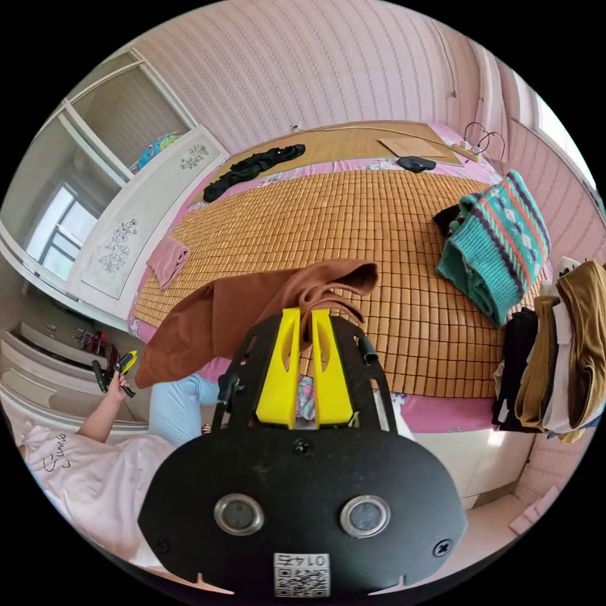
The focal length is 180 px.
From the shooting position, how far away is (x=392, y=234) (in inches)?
16.44

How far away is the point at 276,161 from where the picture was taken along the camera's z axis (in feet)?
2.719

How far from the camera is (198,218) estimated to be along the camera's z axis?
87.9cm

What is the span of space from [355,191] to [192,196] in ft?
4.418

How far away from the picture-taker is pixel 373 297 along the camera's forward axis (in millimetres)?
375

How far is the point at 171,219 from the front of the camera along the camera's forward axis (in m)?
1.036

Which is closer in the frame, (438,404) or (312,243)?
(438,404)

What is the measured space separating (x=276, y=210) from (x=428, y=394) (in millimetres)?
735

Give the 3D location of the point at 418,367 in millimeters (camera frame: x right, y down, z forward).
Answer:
(225, 115, 293)

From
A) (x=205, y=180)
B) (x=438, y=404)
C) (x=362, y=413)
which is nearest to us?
(x=362, y=413)

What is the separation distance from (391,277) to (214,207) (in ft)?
3.262

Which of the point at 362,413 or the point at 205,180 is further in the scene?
the point at 205,180

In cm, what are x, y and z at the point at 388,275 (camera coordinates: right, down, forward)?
(19.7, -7.7, 38.0)

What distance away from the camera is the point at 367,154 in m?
0.613

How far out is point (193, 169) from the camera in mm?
1064

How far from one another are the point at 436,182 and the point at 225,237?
0.865 meters

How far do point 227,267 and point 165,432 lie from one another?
56.3 centimetres

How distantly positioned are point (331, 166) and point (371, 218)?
1.383 feet

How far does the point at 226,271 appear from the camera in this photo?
580 mm

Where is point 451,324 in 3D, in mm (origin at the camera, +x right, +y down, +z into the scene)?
(310, 33, 293)

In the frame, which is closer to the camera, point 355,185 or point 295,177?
point 355,185

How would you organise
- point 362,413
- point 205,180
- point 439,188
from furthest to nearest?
1. point 205,180
2. point 439,188
3. point 362,413

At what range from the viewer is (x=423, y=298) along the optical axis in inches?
13.16
